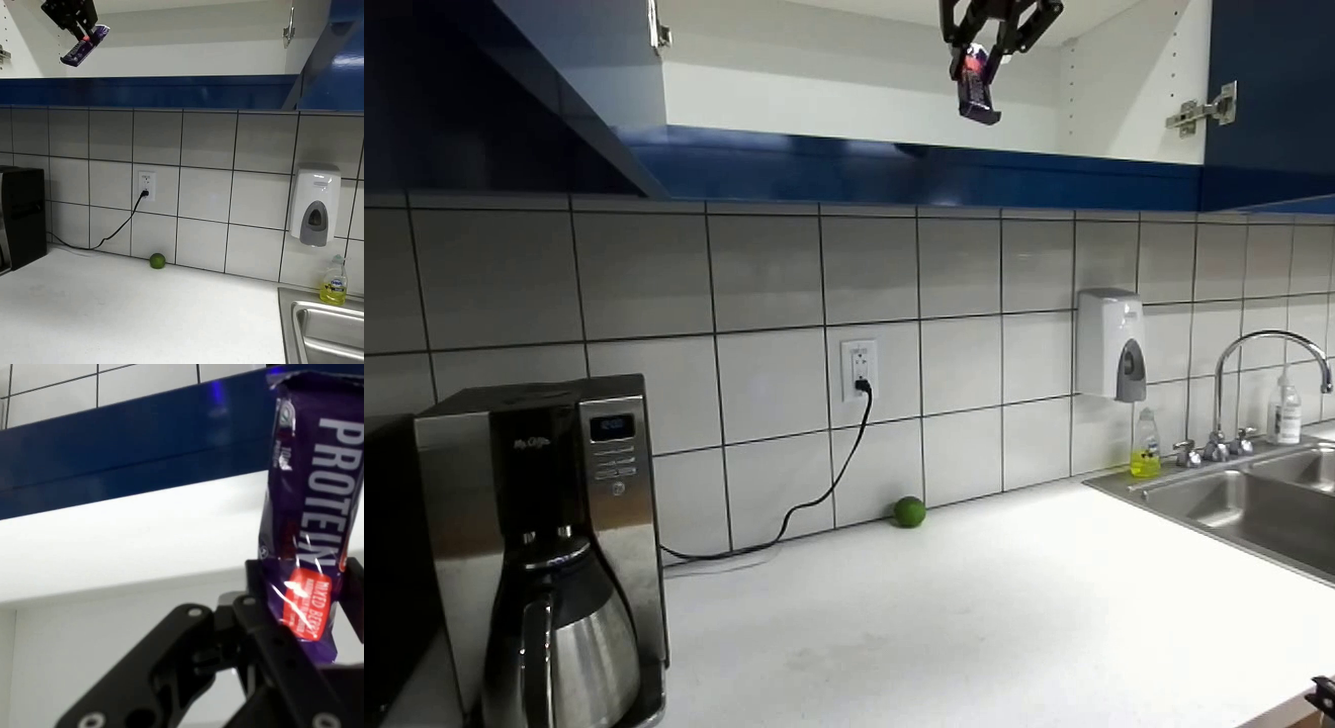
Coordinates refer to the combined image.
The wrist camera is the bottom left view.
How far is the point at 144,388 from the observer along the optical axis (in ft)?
2.304

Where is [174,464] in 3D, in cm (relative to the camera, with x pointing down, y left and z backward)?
(-5.1, 0.4, -23.6)

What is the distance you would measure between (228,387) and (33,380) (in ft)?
2.273

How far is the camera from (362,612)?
0.428ft

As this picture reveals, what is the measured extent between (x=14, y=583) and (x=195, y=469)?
0.315 m

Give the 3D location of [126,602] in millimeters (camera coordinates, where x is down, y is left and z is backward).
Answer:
(84, 80, -567)

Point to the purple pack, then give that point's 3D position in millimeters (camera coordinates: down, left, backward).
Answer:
(327, 480), at (-24, -52, -127)

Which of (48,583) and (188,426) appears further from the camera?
(48,583)

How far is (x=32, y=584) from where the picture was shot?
0.463m

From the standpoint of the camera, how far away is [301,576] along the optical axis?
14.4cm

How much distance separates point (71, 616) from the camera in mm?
595

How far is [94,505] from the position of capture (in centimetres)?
25.4

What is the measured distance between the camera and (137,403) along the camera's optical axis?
256mm

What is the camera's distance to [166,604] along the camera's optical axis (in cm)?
54.6

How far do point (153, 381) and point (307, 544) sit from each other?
0.647 meters

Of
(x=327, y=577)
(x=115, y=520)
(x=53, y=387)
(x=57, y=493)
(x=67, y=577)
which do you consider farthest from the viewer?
(x=53, y=387)

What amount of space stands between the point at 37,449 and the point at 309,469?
0.692ft
